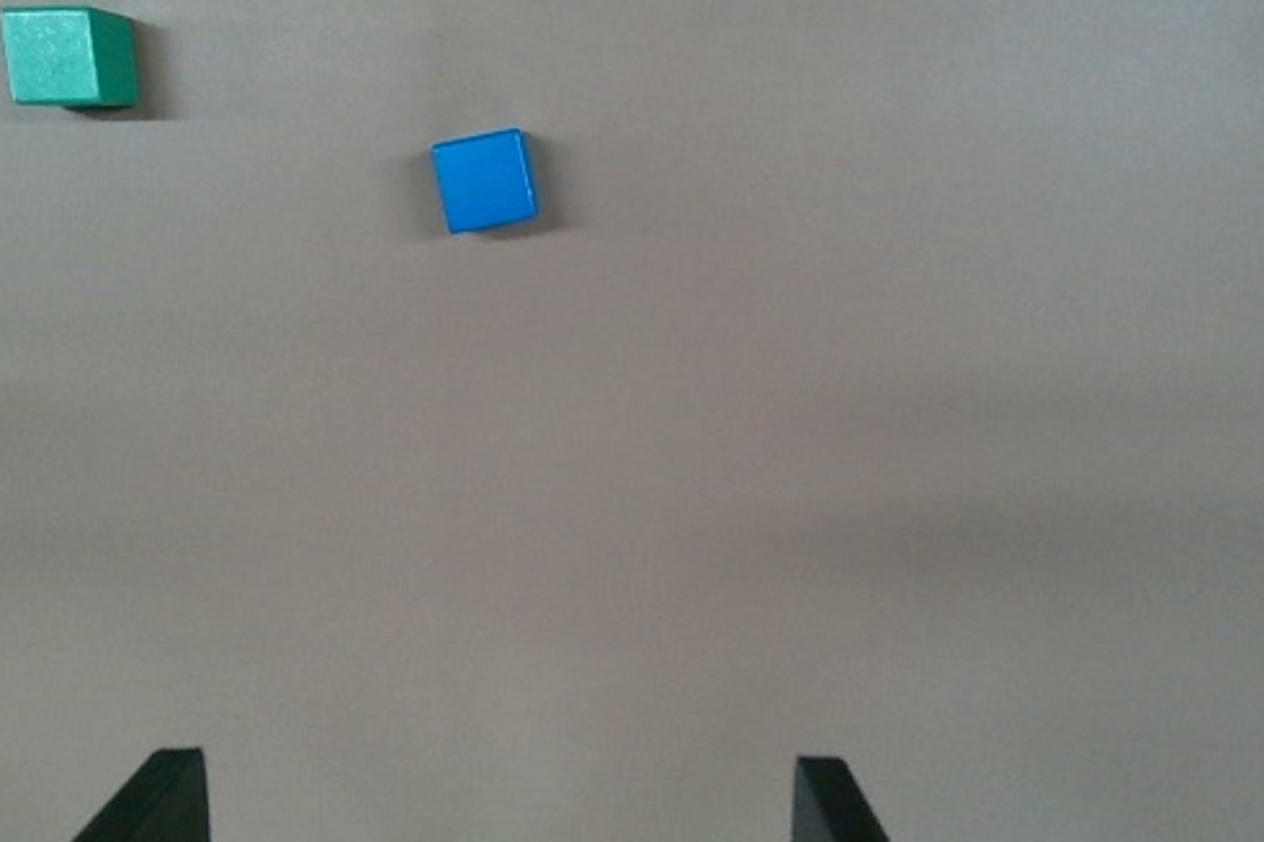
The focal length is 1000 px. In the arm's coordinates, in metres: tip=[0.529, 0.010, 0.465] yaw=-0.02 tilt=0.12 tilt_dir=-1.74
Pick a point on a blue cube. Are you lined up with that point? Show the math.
Blue cube: pixel (487, 181)
Spot straight below the gripper: (566, 336)
Offset right in the picture ≈ -0.041 m
Offset up in the picture ≈ 0.094 m
Picture right, in the arm's axes = (cos(yaw), sin(yaw)) = (cos(-0.02), sin(-0.02)) = (1.000, -0.020)
Picture up, in the arm's axes = (-sin(yaw), cos(yaw)) = (0.020, 1.000)
Move = offset right * picture right + offset up * picture up = -0.041 * (1.000, -0.020) + 0.094 * (0.020, 1.000) = (-0.039, 0.095) m
Target = tip + move = (0.529, 0.010) + (-0.039, 0.095) = (0.490, 0.105) m
Distance to move = sqrt((-0.039)^2 + 0.095^2) = 0.103 m
Lined up (within 0.02 m)? 0.103 >= 0.02, so no
